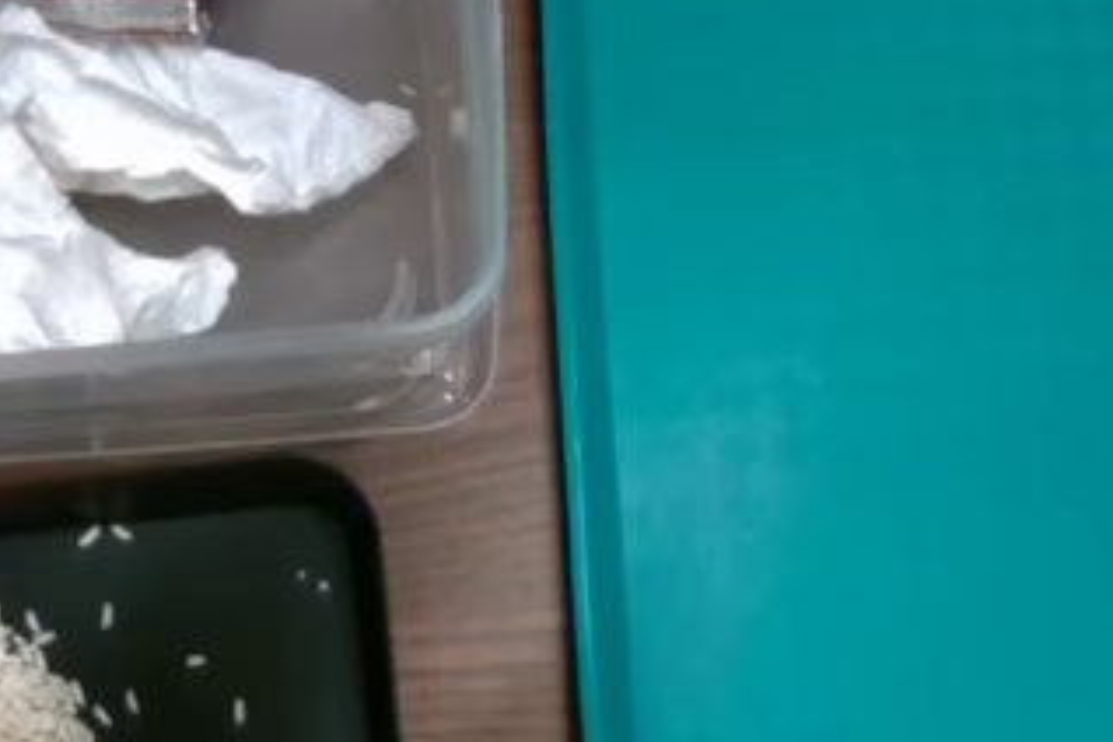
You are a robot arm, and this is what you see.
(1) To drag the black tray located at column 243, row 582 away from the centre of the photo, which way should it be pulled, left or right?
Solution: left
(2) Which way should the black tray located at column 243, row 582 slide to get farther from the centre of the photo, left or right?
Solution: left
